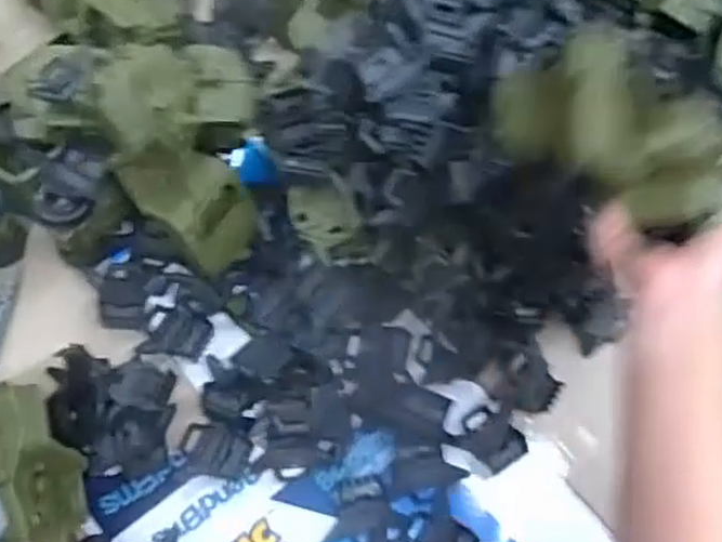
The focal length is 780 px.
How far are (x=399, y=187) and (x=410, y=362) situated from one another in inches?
6.20

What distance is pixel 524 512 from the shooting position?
3.442ft

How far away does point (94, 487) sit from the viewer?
59.4cm

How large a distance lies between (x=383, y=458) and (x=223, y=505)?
138 mm

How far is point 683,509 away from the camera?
1.303 feet

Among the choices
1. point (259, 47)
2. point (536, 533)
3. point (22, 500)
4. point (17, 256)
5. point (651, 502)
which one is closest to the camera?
point (651, 502)

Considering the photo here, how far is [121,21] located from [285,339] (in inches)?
11.68

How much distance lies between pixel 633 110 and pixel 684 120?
0.302 feet

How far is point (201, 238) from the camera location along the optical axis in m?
0.609

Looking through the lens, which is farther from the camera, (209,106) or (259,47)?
(259,47)

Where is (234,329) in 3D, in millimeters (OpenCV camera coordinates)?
(-110, 51, 668)

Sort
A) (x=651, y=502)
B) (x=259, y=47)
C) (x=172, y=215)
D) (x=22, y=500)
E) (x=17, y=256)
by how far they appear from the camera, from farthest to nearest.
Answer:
(x=259, y=47) > (x=17, y=256) > (x=172, y=215) > (x=22, y=500) > (x=651, y=502)

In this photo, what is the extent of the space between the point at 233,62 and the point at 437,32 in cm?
17.5

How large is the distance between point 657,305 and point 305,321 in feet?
0.993

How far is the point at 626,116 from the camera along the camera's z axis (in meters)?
0.435

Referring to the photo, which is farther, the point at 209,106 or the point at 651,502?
the point at 209,106

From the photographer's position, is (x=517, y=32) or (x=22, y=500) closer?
(x=22, y=500)

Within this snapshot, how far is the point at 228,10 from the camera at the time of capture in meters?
0.780

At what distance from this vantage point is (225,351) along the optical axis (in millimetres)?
657

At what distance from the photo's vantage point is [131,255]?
2.230 ft

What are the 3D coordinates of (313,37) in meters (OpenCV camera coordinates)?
(-0.042, -0.200, 0.704)

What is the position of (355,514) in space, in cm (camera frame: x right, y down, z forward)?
(-0.4, 19.8, 61.5)

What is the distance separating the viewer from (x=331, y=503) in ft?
2.029
